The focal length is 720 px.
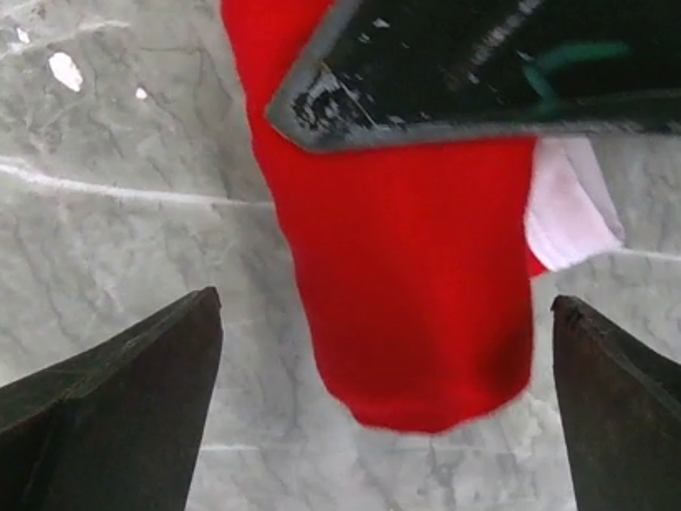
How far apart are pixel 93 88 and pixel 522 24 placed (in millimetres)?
95

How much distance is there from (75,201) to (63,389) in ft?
0.271

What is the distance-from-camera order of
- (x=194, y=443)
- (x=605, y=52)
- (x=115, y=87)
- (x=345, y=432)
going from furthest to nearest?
(x=345, y=432) > (x=115, y=87) > (x=194, y=443) > (x=605, y=52)

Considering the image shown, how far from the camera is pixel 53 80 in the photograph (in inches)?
6.14

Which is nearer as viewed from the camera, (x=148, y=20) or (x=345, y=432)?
(x=148, y=20)

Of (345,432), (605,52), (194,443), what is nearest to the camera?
(605,52)

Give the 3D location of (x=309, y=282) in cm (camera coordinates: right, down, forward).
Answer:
(-0.6, 0.5, 15.0)

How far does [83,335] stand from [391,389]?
8.4cm

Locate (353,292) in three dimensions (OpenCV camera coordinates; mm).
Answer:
(3, 7, 144)

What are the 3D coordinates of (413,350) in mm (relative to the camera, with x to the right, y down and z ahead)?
(15, 19, 142)

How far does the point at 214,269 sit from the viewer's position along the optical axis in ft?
0.601

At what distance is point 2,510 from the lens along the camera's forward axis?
75mm

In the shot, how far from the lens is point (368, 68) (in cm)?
12.4

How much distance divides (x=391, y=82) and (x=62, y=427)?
0.075 metres

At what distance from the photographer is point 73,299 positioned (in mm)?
181

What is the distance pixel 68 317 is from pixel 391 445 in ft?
0.327

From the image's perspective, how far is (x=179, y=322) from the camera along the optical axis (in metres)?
0.126

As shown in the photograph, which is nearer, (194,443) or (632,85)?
(632,85)

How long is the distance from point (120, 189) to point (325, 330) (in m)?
0.059

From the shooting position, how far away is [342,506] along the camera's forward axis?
0.230 meters

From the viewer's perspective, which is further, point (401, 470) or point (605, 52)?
point (401, 470)

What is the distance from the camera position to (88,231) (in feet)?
0.568

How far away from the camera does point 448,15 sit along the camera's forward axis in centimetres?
11.4
